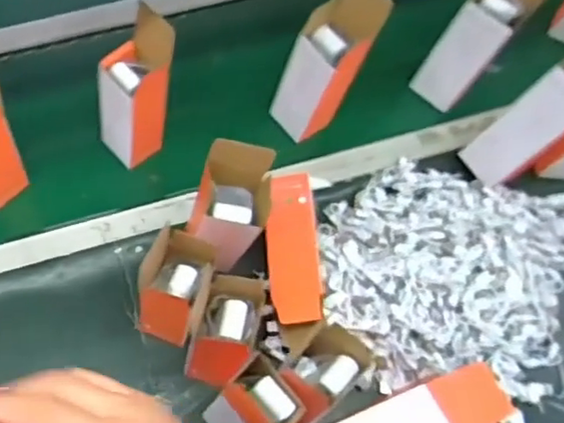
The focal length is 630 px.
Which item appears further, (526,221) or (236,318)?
(526,221)

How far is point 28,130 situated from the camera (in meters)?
0.938

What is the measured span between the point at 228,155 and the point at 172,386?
1.000 ft

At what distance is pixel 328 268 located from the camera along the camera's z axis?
833 millimetres

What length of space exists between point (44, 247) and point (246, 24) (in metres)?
0.446

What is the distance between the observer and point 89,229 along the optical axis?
82.4 cm

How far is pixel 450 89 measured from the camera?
965 mm

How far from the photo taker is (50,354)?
2.519 feet

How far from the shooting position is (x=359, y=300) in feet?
2.683

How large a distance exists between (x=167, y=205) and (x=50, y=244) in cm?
17.4

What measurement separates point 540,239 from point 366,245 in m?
0.236

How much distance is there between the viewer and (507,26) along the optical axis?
0.878 metres

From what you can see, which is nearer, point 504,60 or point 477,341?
point 477,341

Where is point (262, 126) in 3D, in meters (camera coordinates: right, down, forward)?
(-0.036, -0.127, 0.966)

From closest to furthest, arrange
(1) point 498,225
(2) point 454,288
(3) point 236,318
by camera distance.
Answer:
1. (3) point 236,318
2. (2) point 454,288
3. (1) point 498,225

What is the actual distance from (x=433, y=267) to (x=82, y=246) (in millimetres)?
443

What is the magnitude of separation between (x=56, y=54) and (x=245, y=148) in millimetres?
450

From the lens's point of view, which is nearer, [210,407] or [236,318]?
[236,318]

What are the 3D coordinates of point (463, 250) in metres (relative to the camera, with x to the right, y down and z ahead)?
(0.214, 0.050, 0.862)

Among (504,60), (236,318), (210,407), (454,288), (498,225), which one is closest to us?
(236,318)

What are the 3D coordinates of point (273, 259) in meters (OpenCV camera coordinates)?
(-0.015, 0.057, 0.763)

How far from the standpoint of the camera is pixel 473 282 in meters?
0.847

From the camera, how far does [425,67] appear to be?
0.987 meters
